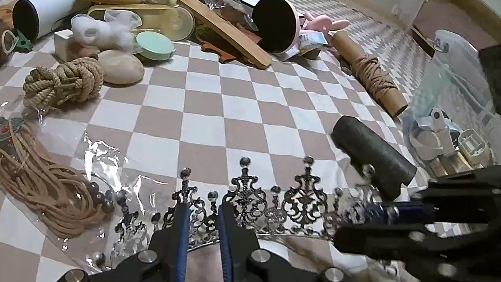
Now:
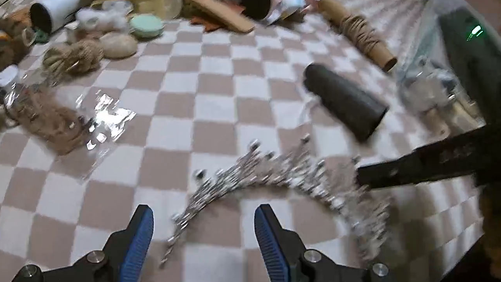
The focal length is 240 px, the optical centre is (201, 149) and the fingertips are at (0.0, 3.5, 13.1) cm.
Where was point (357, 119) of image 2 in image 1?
[389, 181]
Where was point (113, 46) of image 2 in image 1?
[116, 69]
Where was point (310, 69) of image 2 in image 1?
[344, 122]
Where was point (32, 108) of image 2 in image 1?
[14, 158]
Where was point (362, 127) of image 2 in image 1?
[392, 189]
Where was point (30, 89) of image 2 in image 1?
[11, 125]
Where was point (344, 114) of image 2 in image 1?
[375, 175]
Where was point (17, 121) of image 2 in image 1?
out of view
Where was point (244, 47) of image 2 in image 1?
[266, 86]
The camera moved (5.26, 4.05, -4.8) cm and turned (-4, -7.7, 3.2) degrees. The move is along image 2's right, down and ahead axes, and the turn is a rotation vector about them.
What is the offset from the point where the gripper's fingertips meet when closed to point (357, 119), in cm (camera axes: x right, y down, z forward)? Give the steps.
Same point in image 1: (389, 181)
Lens distortion: too large to triangulate
Depth by eye ≈ 20.9 cm
Right of the camera ≈ 16.1 cm
Down from the camera ≈ -3.1 cm
Offset = (right, down, depth) - fingertips = (16.1, -3.1, 20.9) - (0.0, 3.5, 13.1) = (16.1, -6.6, 7.8) cm
Between the fingers? no
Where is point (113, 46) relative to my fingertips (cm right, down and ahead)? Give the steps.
Same point in image 1: (116, 69)
Lens distortion: too large to triangulate
Depth by eye ≈ 27.8 cm
Right of the camera ≈ -11.6 cm
Down from the camera ≈ -13.5 cm
Offset = (right, down, depth) - fingertips = (-11.6, -13.5, 27.8) - (0.0, 3.5, 13.1) = (-11.6, -17.0, 14.7) cm
Between the fingers? no
